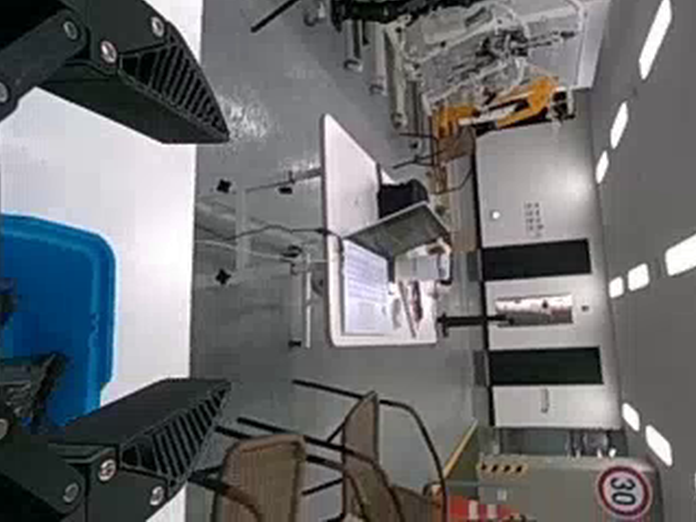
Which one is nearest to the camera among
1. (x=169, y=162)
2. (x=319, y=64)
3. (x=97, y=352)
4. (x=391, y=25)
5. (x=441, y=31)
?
(x=97, y=352)

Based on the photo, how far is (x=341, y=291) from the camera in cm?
118.6

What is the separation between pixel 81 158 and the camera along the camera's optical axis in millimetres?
488

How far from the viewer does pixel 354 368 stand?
314.4cm

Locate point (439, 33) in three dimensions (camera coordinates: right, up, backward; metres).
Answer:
(1.028, 2.537, -5.177)

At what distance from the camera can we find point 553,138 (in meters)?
7.978

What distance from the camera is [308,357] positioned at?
2.570 metres

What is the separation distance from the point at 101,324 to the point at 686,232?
17.919ft

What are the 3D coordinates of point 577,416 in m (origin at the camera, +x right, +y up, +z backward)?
(4.148, -2.812, -8.190)

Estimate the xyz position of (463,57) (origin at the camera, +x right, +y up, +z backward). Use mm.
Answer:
(1276, 2236, -5082)

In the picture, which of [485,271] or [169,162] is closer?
[169,162]

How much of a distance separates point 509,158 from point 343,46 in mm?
5692

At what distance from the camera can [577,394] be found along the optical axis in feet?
26.992

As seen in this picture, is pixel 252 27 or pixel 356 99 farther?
pixel 356 99

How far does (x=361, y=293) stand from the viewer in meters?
1.292

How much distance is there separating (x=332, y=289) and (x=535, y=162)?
7.970 meters

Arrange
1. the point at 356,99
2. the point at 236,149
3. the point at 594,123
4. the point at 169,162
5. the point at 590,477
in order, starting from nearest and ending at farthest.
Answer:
the point at 169,162 → the point at 236,149 → the point at 356,99 → the point at 590,477 → the point at 594,123

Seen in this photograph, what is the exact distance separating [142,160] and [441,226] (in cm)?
93.8

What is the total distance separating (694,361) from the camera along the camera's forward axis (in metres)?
4.526

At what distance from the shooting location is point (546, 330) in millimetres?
8566

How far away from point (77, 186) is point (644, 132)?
6466mm

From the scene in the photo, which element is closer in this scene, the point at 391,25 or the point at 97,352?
the point at 97,352

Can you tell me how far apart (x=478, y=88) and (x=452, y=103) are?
1053 millimetres
